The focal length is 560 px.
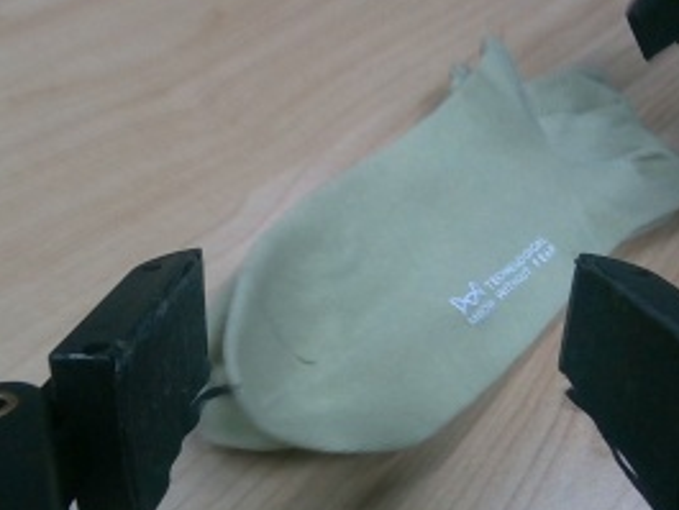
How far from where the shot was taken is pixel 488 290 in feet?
0.547

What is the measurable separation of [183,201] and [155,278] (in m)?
0.103

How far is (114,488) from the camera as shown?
0.070 meters

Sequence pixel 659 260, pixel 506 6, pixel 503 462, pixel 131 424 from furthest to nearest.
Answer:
pixel 506 6, pixel 659 260, pixel 503 462, pixel 131 424

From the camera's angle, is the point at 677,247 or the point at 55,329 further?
the point at 677,247

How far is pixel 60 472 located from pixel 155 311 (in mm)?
25

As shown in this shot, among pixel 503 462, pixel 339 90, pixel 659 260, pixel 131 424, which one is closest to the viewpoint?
pixel 131 424

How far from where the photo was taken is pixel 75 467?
0.069 metres

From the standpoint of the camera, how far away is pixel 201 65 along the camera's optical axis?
9.15 inches

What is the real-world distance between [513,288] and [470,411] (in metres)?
0.041

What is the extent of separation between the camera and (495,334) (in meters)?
0.160

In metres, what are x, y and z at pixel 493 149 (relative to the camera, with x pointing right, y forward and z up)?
(0.054, 0.195, 0.037)

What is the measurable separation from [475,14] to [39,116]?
7.94 inches

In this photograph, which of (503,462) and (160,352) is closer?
(160,352)

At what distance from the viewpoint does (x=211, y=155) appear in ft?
0.661

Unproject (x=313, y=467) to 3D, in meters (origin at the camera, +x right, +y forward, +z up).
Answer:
(-0.006, 0.138, -0.054)

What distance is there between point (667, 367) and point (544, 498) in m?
0.080

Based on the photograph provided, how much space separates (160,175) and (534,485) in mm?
151

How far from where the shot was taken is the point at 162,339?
0.261 feet

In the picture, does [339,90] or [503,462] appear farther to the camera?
[339,90]

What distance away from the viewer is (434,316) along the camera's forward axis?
6.27 inches

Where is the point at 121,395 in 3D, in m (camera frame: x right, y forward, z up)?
(-0.027, 0.067, -0.017)

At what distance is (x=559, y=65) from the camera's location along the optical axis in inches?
10.01
